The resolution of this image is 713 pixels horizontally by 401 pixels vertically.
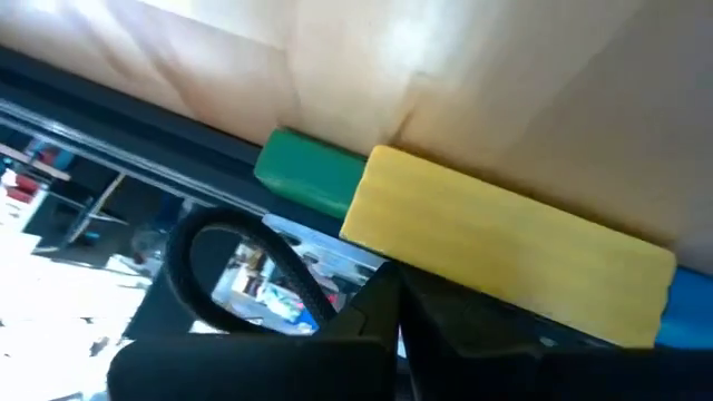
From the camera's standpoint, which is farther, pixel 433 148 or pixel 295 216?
pixel 295 216

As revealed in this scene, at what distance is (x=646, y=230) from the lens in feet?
0.258

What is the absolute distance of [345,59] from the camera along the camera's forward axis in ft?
0.215

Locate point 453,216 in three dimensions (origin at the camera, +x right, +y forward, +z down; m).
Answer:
(0.022, 0.084, 0.003)

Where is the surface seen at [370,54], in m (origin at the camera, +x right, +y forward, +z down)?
(0.002, 0.062, -0.026)

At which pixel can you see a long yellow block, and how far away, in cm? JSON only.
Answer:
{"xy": [507, 258], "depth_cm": 8.2}

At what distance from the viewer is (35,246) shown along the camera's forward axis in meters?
2.629

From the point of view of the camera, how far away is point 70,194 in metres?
2.895

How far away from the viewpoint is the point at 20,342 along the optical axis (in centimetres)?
246.3

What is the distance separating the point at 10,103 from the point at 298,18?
150 millimetres

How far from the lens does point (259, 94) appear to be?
0.093 meters

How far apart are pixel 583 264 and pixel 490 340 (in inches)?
1.54

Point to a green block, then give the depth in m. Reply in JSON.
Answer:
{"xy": [310, 173], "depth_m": 0.107}

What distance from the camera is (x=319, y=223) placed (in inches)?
4.85

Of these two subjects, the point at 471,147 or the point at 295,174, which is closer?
the point at 471,147

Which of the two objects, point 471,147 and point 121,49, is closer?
point 471,147

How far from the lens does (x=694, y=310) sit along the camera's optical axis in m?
0.089

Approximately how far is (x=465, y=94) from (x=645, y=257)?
5.7 centimetres

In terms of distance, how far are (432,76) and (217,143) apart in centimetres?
9.9
